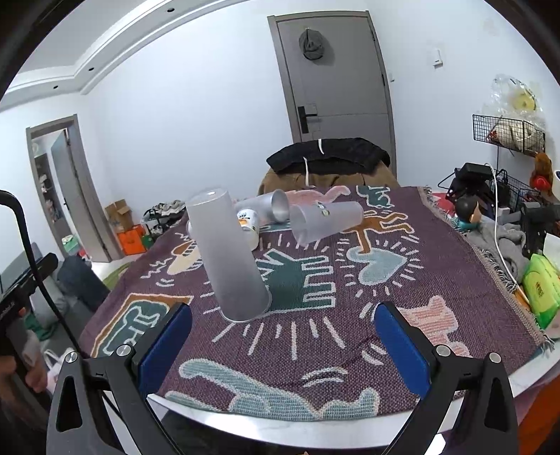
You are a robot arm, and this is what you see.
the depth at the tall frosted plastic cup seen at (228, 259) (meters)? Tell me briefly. Close to 0.26 m.
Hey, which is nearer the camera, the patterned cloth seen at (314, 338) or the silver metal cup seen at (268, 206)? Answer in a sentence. I'd say the patterned cloth.
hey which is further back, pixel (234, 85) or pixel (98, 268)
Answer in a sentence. Pixel (98, 268) is more distant.
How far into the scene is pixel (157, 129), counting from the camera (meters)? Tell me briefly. 1.77 m, roughly.
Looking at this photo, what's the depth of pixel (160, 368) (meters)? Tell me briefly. About 0.07 m.
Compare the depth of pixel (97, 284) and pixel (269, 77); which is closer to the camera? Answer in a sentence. Pixel (97, 284) is in front.
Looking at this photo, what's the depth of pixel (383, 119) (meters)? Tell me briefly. About 1.55 m from the camera.
